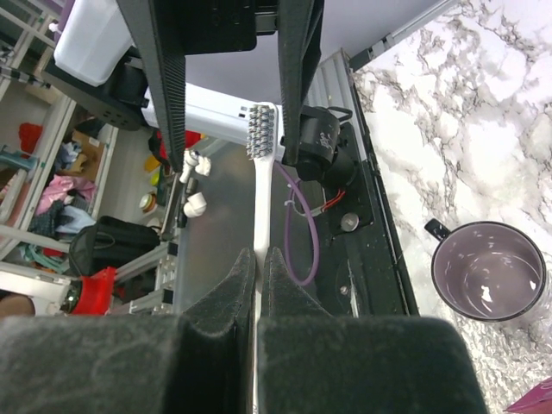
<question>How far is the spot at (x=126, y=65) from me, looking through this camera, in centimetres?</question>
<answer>About 42.9 cm.</answer>
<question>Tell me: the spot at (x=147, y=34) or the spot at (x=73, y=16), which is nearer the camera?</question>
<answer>The spot at (x=147, y=34).</answer>
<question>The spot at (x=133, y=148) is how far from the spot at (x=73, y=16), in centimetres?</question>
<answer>About 241.8 cm.</answer>
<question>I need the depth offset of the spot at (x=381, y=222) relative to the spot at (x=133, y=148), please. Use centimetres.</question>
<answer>About -205.0 cm.</answer>
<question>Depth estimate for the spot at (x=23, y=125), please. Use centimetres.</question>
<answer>About 210.0 cm.</answer>
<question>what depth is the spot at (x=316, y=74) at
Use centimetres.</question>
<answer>About 70.3 cm.</answer>
